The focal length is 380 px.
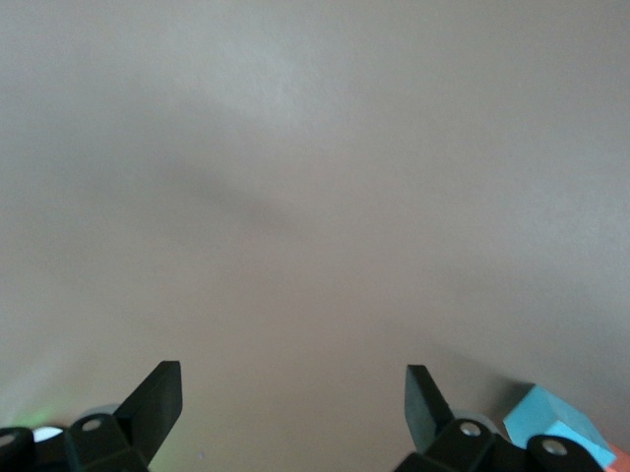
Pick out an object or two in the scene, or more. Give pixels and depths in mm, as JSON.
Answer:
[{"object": "light blue block", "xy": [550, 425], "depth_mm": 364}]

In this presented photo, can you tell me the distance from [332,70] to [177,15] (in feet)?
0.641

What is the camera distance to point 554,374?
40.6 centimetres

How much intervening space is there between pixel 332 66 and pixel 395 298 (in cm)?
26.4

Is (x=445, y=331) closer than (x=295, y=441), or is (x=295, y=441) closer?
(x=445, y=331)

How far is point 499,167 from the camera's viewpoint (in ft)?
1.268

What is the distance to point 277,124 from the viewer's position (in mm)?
431

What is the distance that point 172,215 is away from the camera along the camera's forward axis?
1.572 feet

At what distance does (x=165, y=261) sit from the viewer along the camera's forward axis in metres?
0.492

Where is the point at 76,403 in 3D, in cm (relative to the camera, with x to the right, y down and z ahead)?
(-36.1, 24.5, 56.5)

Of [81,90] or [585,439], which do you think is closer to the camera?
[585,439]

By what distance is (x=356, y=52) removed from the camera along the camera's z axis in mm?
400

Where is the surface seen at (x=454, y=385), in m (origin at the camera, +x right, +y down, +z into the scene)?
(0.155, 0.166, 0.432)

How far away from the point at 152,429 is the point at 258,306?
0.347 metres

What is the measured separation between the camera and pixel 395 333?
43.8 centimetres

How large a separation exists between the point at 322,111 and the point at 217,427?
1.413 feet

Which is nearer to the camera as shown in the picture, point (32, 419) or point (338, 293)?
point (338, 293)

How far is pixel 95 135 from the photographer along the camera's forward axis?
0.486 metres
